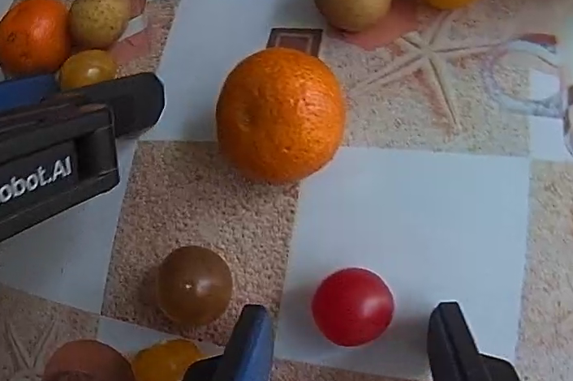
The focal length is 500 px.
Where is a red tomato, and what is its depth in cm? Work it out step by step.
Position in the image: (353, 306)
Endpoints: (316, 325), (390, 288)
Size in the image = √((390 − 316)² + (325 − 288)²) = 83 px
Real size ≈ 2.0 cm
Depth = focal length × real size / size in the image = 500 × 2.0 / 83 = 12.0 cm
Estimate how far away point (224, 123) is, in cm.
12.8
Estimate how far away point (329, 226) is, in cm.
14.1
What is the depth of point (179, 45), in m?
0.174
